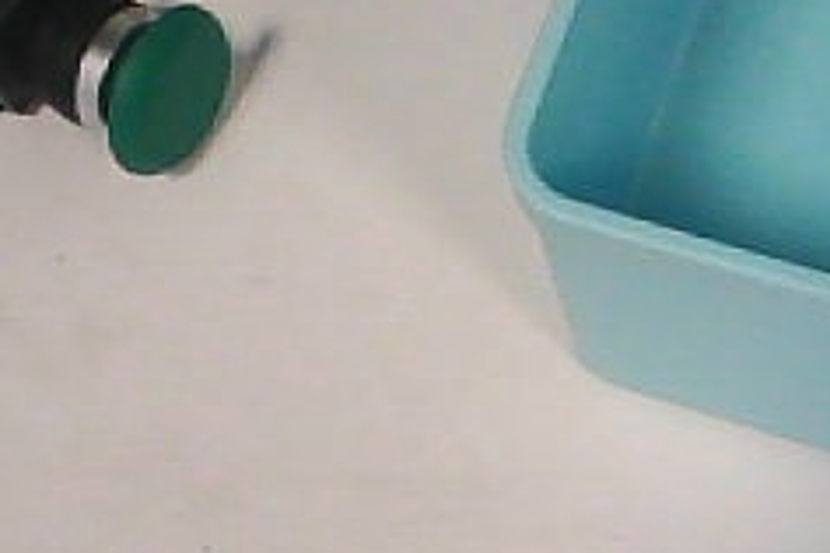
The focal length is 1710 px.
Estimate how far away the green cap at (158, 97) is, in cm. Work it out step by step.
Actual size ≈ 3.6 cm
Edges: (118, 159), (211, 19)
Apparent size = sqrt((211 - 118)^2 + (159 - 19)^2) = 168 px
Distance = focal length * actual size / apparent size = 1710 * 3.6 / 168 = 36.6 cm
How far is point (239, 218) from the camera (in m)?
0.375
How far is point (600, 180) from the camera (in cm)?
33.6
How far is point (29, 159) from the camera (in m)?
0.379
